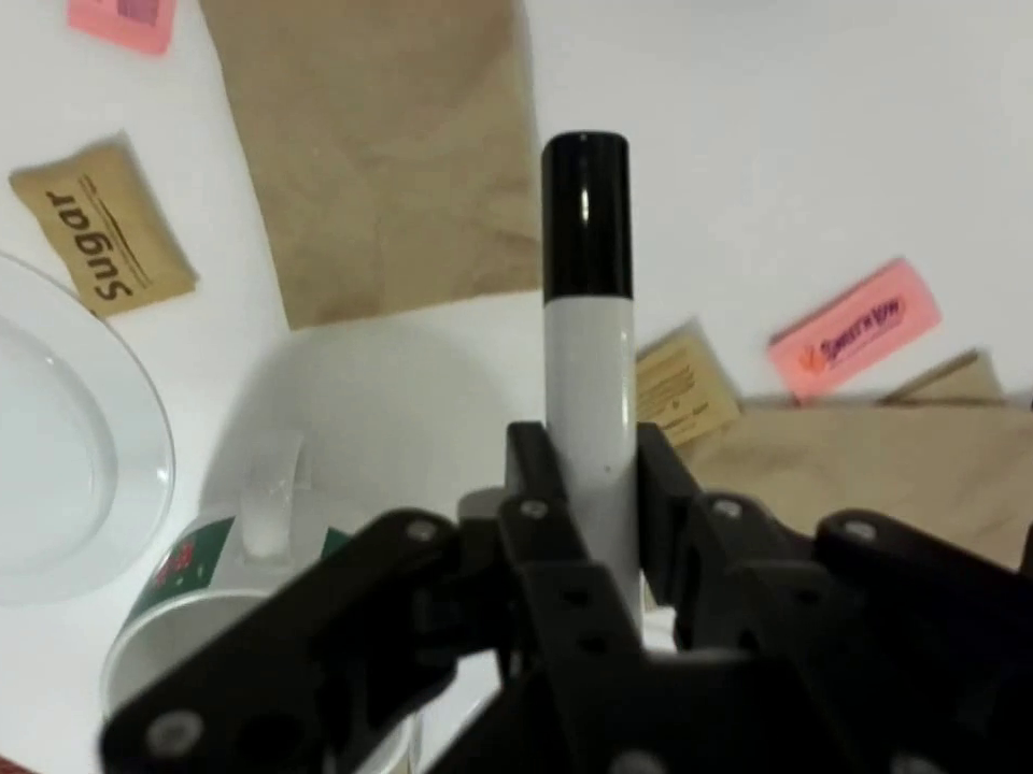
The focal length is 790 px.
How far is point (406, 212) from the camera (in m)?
0.30
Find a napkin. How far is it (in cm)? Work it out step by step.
Pixel: (388, 160)
Edges: (247, 164), (532, 129)
Span in the image = sqrt((532 - 247)**2 + (164 - 129)**2) = 287 px
Real span ~ 10.4 cm
Distance = focal length * real span / span in the image = 790 * 10.4 / 287 = 28.6 cm
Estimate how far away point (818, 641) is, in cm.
9.0
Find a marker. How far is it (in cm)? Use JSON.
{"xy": [590, 361], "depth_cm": 15.2}
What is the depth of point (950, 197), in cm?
29.6
